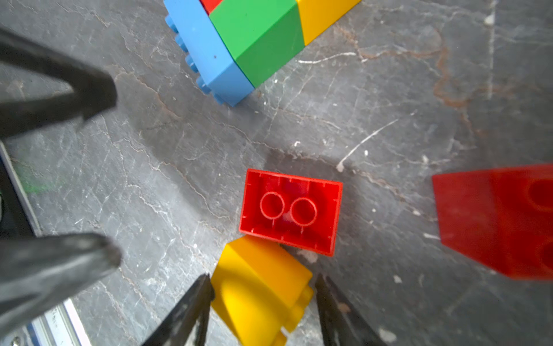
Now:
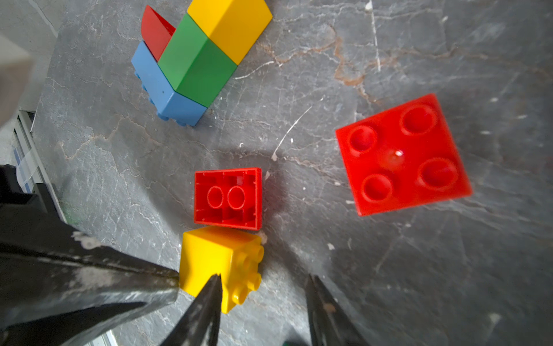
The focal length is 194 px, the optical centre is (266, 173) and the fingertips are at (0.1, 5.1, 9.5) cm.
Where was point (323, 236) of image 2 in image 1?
[390, 267]
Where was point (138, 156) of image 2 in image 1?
[144, 127]
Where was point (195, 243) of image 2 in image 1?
[246, 261]
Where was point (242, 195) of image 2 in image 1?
[312, 211]
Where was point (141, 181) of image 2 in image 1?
[146, 159]
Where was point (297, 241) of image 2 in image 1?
[356, 266]
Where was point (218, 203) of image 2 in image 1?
[274, 214]
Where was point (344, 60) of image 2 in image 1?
[448, 76]
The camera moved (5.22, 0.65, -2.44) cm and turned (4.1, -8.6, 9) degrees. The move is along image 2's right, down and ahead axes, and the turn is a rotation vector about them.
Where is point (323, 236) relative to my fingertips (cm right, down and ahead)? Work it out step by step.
Same point in image 1: (390, 267)
Lens distortion: small
Corrected for the turn = (390, 267) rotated by (-4.1, 8.6, -9) degrees = (459, 271)
Parallax in x = 459 - 323 = 136 px
Pixels from centre = 459 - 266 = 193 px
Depth = (focal length × move right - pixels from centre × move ahead) / parallax = (194 × 5.22 - 193 × (-2.44)) / 136 = (1012.68 - (-470.92)) / 136 = 1483.6 / 136 = 10.9 cm
Right of the camera ≈ 3.2 cm
Down from the camera ≈ 3.3 cm
Offset = (right, down, depth) - fingertips = (3.2, 3.3, 10.9) - (0.1, 5.1, 9.5) = (3.1, -1.8, 1.4) cm
Is that point where the fingertips would close? no
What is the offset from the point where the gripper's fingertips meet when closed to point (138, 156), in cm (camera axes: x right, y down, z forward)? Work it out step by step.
Same point in image 1: (144, 127)
Lens distortion: small
Corrected for the turn = (144, 127) rotated by (-4.1, 8.6, -9) degrees = (178, 160)
Parallax in x = 178 - 138 = 40 px
Pixels from centre = 178 - 266 = -88 px
Depth = (focal length × move right - pixels from centre × move ahead) / parallax = (194 × 5.22 - (-88) × (-2.44)) / 40 = (1012.68 - 214.72) / 40 = 797.96 / 40 = 19.9 cm
Right of the camera = (x - centre x) × depth / focal length = (138 - 266) × 19.9 / 194 = -13.1 cm
Down from the camera = (y - centre y) × depth / focal length = (156 - 173) × 19.9 / 194 = -1.7 cm
Offset = (right, down, depth) - fingertips = (-13.1, -1.7, 19.9) - (0.1, 5.1, 9.5) = (-13.2, -6.8, 10.4) cm
Is that point where the fingertips would close? no
